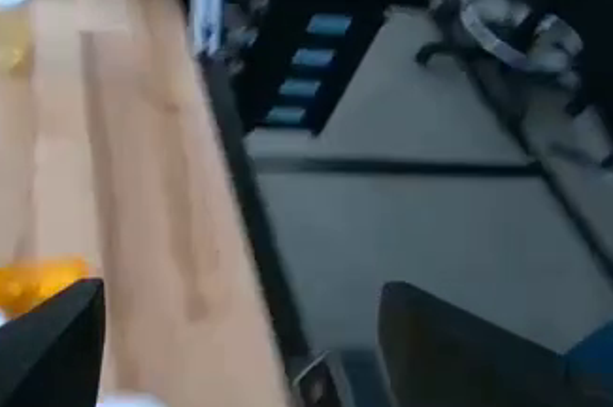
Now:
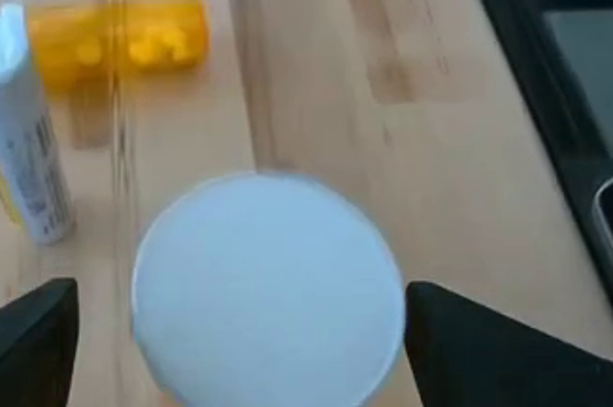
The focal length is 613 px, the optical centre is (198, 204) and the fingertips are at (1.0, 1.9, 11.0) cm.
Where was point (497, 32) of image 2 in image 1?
[259, 274]
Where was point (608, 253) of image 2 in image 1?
out of view
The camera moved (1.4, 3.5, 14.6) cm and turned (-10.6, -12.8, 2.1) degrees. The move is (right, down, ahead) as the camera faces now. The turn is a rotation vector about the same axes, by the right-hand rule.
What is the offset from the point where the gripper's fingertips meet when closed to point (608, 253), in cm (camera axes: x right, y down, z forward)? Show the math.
In image 1: out of view, so can't triangulate
Estimated depth ~ 16.9 cm
Right of the camera = (x - centre x) * depth / focal length = (608 - 198) * 16.9 / 613 = 11.3 cm
Down from the camera = (y - centre y) * depth / focal length = (253 - 204) * 16.9 / 613 = 1.4 cm
Offset = (right, down, depth) - fingertips = (11.3, 1.4, 16.9) - (1.0, 1.9, 11.0) = (10.3, -0.5, 5.9) cm
Between the fingers? no
